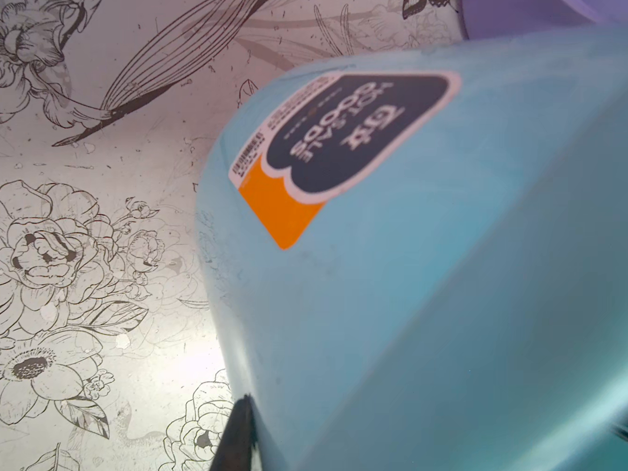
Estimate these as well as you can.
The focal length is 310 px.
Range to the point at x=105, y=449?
The camera is 237 millimeters from the point at x=105, y=449.
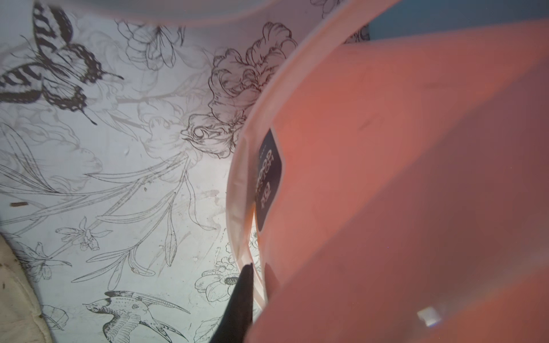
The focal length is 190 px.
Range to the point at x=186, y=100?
The camera is 185 millimeters from the point at x=186, y=100.
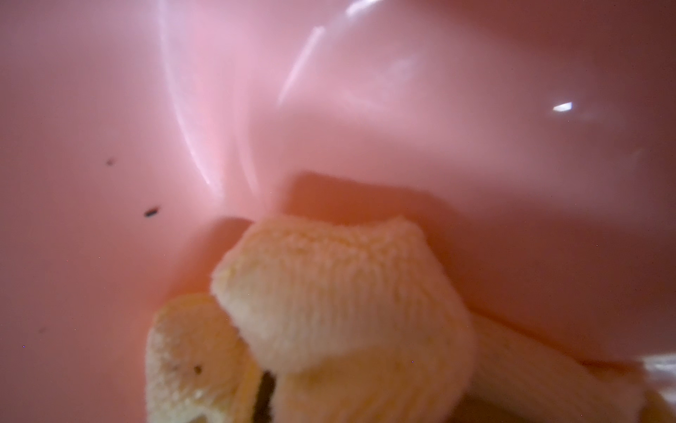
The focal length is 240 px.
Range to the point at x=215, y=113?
The camera is 65 millimeters from the point at x=215, y=113.
